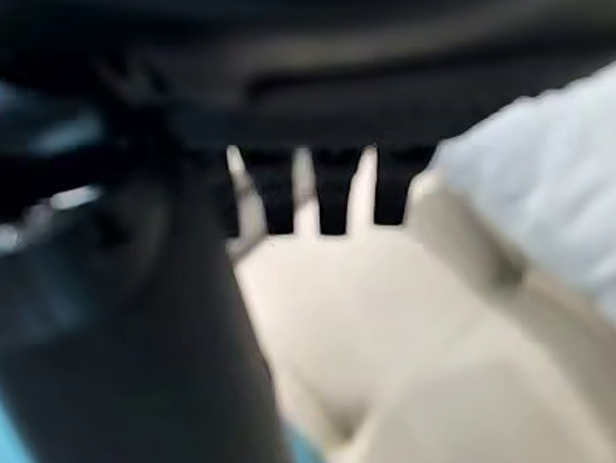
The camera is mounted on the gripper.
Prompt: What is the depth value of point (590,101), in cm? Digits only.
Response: 25.8

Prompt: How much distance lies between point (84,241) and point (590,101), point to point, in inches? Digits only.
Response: 11.3

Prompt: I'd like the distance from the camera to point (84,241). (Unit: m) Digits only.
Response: 0.051

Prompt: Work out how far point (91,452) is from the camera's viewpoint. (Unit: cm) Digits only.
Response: 6.3

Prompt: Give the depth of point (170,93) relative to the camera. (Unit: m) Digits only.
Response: 0.054

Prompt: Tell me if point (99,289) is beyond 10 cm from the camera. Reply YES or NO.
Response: NO

